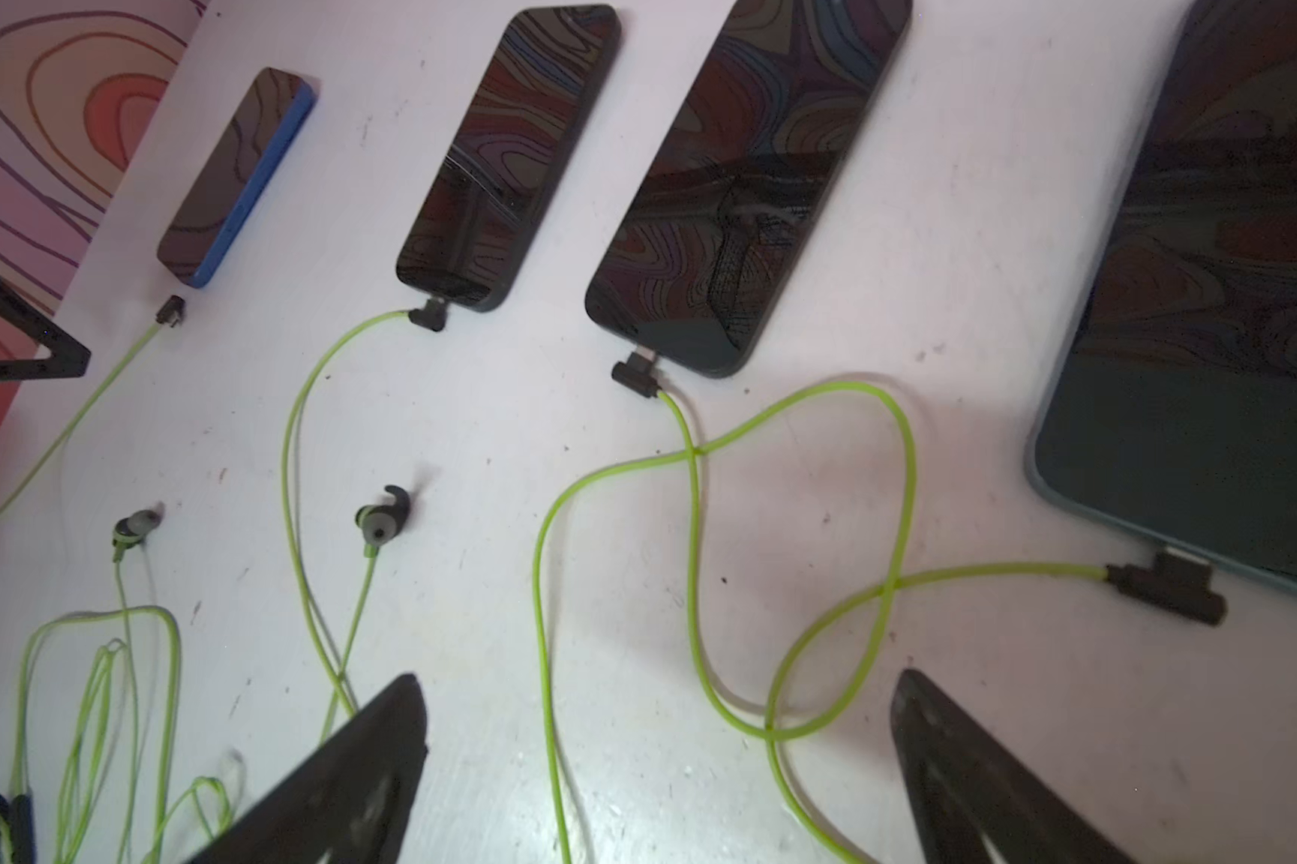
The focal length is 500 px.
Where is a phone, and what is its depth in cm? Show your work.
Location: (484, 209)
Opposite edges: (442, 297), (578, 6)
Apparent size = √((578 − 442)² + (297 − 6)²) = 321 px
Actual size ≈ 15.2 cm
Depth = focal length × actual size / apparent size = 500 × 15.2 / 321 = 23.7 cm
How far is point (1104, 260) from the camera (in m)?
0.138
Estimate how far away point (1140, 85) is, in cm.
15.3
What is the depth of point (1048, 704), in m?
0.124
